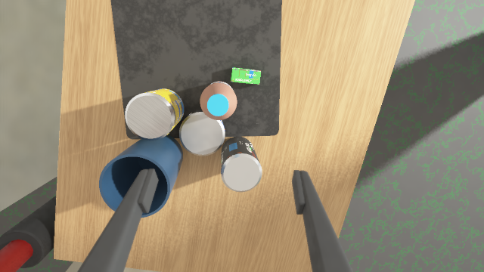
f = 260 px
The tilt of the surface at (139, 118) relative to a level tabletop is 0°.
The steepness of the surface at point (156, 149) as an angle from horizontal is 89°.
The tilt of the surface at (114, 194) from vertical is 0°.
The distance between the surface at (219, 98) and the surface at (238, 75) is 13.4 centimetres.
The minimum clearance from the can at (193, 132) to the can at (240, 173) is 0.6 centimetres.
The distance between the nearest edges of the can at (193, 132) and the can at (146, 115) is 0.5 centimetres.
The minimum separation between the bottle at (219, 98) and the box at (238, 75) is 0.7 centimetres.
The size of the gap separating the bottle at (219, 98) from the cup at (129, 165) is 9.0 centimetres.
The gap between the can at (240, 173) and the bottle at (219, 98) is 5.6 centimetres.
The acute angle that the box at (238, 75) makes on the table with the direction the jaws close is 6°.
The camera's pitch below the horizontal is 76°.
